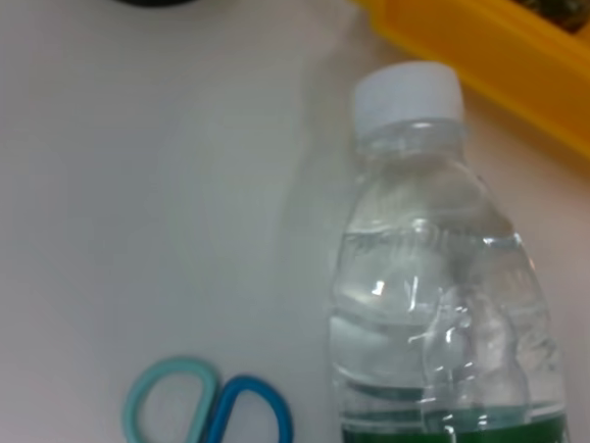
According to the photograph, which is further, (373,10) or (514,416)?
(373,10)

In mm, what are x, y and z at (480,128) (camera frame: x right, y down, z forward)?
(64, -32, 214)

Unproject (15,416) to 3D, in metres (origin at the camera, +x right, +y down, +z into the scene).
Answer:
(-0.090, 0.063, 0.200)

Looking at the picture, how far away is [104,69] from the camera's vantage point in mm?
223

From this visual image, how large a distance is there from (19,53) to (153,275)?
96mm

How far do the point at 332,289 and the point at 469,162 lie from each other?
0.211ft

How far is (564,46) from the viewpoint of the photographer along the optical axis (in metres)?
0.154

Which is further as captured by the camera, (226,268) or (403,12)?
(226,268)

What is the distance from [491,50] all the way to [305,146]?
0.232 feet

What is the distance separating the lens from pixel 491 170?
211 mm

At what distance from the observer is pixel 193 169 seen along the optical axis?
0.705ft

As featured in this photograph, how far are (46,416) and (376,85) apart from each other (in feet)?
0.483

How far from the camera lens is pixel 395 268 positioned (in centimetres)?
18.0

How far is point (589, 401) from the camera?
0.640 ft

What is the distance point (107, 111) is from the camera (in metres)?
0.220

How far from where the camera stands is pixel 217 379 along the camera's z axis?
20.0 cm

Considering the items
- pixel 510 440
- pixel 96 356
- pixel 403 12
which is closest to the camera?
pixel 510 440

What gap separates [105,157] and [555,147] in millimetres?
155

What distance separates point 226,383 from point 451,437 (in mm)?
77

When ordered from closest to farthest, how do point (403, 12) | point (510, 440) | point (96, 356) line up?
1. point (510, 440)
2. point (403, 12)
3. point (96, 356)

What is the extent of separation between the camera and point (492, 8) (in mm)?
158

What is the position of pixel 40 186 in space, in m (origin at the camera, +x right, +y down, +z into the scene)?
(-0.088, -0.012, 0.215)
